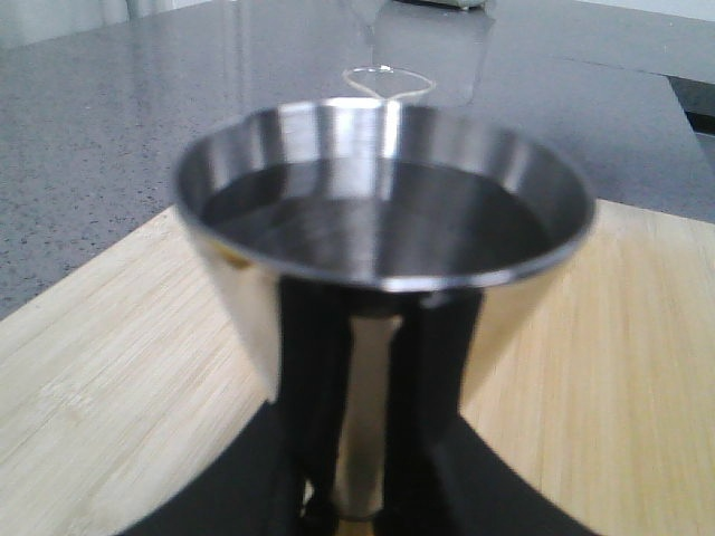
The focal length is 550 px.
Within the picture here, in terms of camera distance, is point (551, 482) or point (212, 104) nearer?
point (551, 482)

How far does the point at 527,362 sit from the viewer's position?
207mm

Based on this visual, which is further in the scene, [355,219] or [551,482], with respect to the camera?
[551,482]

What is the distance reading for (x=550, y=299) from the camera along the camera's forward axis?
0.241 metres

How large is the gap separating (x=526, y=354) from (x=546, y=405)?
0.97 inches

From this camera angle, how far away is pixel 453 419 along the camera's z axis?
0.256ft

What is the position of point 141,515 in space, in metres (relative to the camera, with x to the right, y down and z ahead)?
(-0.057, 0.071, 0.147)

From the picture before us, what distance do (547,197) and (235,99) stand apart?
0.423m

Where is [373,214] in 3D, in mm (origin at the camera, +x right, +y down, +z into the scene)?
(3, -6, 110)

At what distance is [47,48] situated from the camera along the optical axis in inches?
21.29

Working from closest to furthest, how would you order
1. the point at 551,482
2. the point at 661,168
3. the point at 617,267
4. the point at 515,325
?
the point at 515,325 < the point at 551,482 < the point at 617,267 < the point at 661,168

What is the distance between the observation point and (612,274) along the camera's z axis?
0.263 m

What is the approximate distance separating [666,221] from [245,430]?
0.304m

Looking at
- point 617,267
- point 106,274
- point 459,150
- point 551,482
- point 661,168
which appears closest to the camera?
point 459,150

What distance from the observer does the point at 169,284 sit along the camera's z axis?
0.228m

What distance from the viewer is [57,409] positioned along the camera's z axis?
0.172m

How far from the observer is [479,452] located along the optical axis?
0.077 meters

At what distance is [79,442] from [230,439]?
0.043 meters

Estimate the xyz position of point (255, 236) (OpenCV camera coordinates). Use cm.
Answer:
(-1.8, -0.2, 9.8)

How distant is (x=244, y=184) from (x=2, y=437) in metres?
0.126

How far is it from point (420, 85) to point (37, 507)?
0.248 metres

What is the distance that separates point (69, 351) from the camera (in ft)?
0.631

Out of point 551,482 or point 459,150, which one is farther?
point 551,482
